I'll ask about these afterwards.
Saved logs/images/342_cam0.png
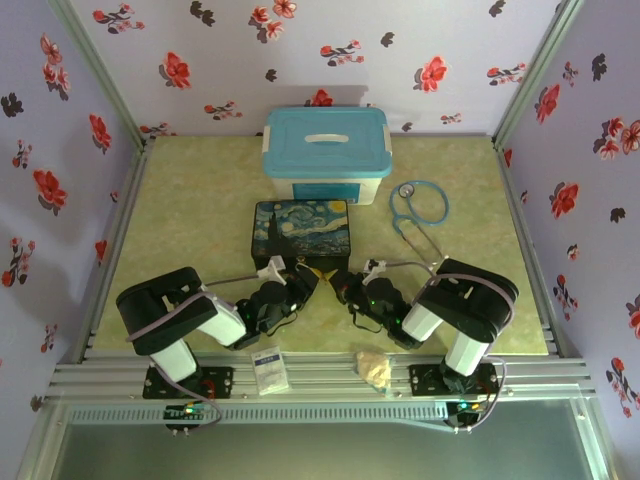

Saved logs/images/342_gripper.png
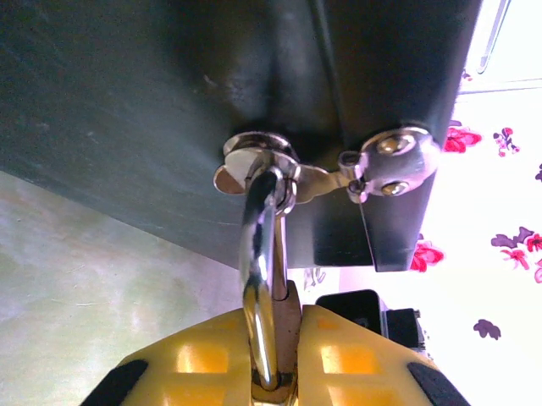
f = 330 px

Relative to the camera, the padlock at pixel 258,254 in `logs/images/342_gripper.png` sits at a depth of 6.1 centimetres.
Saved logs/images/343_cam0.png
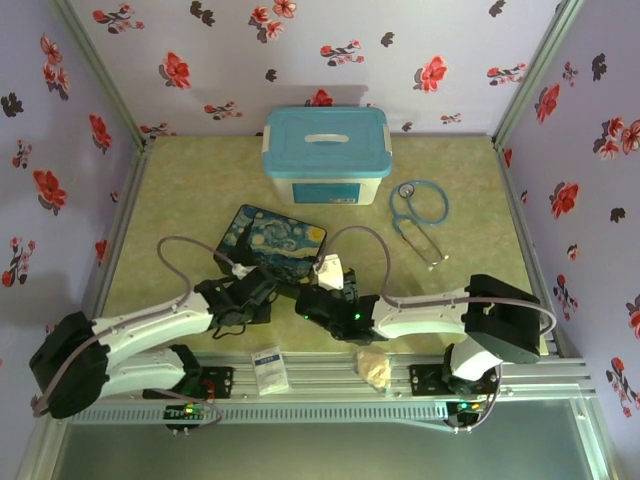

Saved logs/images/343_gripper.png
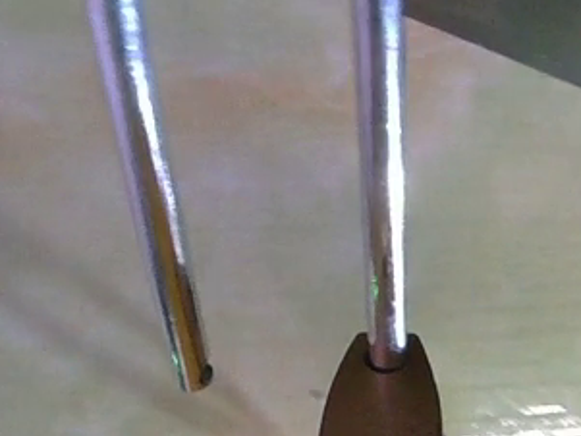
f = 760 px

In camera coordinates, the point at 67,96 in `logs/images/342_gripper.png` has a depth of 6.3 centimetres.
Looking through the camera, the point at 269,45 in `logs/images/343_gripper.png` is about 11.3 centimetres away.
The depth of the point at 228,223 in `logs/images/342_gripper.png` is 12.1 centimetres.
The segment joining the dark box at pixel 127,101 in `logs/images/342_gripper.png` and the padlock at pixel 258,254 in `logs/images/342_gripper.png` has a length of 3.8 centimetres.
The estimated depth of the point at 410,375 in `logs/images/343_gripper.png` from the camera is 8.5 centimetres.
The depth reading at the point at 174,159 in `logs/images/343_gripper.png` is 11.4 centimetres.
